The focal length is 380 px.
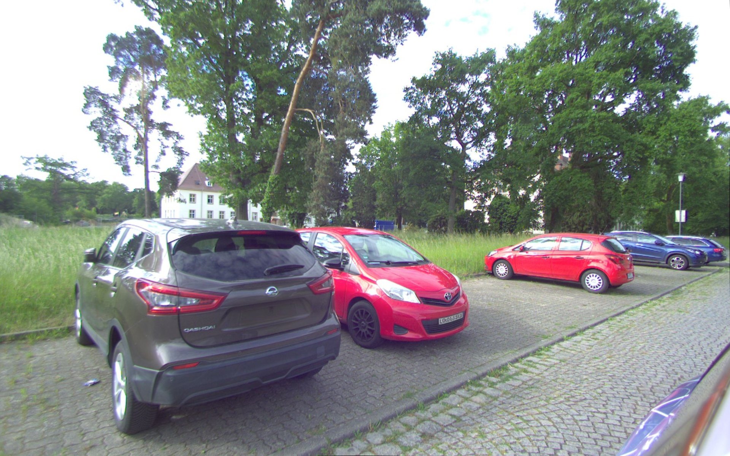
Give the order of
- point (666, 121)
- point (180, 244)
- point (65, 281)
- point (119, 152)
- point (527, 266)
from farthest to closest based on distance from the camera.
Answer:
point (119, 152) > point (666, 121) > point (527, 266) > point (65, 281) > point (180, 244)

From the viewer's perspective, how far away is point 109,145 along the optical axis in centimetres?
4034

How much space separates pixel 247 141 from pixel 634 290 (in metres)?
24.0

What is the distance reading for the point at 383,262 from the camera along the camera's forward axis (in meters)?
5.32

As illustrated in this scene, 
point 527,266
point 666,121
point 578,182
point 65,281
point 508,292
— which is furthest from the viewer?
point 666,121

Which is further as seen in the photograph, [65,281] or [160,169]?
[160,169]

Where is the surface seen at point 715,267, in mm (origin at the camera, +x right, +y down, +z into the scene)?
(16270, 1938, 17289)

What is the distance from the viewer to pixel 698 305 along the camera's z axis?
7.97 metres

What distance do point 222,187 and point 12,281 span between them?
25086 millimetres

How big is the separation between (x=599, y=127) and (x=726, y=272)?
2066 centimetres

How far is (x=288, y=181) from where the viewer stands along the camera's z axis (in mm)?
29241

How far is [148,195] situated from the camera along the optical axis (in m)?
39.5

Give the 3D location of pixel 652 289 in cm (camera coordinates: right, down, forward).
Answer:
(797, 172, 1028)

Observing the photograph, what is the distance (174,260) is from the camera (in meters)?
2.80

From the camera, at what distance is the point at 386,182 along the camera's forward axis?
59776 millimetres

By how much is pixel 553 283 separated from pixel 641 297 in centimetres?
215

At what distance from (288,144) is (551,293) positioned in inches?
938

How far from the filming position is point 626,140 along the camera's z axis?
109ft

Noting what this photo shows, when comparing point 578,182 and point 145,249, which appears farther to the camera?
point 578,182

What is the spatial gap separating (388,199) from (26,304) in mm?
57030

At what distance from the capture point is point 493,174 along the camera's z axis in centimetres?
3069

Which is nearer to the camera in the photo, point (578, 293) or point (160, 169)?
point (578, 293)

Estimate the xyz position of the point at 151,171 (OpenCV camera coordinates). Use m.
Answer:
(-22.16, -5.32, 40.02)
